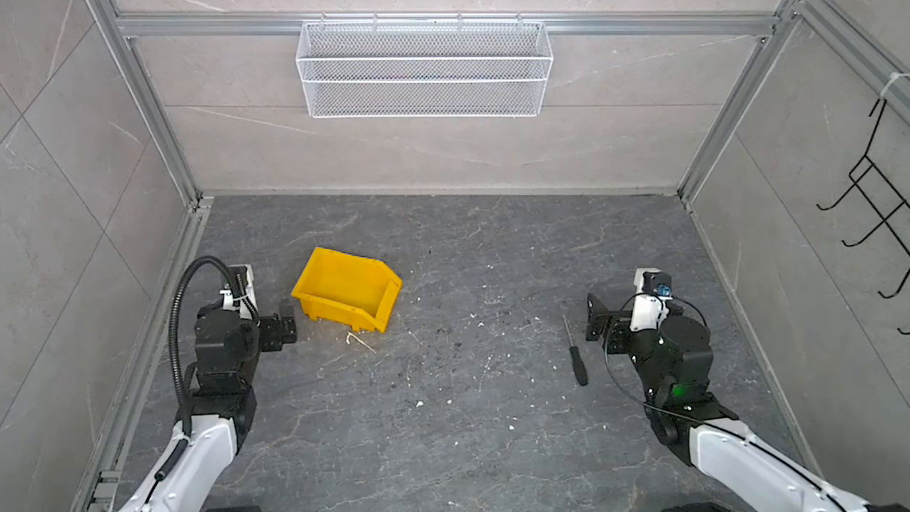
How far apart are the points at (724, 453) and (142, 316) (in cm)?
104.3
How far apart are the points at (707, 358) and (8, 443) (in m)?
0.918
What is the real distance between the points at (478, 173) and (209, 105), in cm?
61.2
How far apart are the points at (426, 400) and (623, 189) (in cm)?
72.8
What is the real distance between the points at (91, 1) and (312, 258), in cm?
57.7
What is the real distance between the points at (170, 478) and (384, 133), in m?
0.822
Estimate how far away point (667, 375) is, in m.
0.675
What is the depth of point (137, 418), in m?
0.903
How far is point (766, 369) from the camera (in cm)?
100.7
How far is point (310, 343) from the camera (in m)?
0.985
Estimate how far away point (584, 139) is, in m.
1.161
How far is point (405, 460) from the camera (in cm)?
84.7
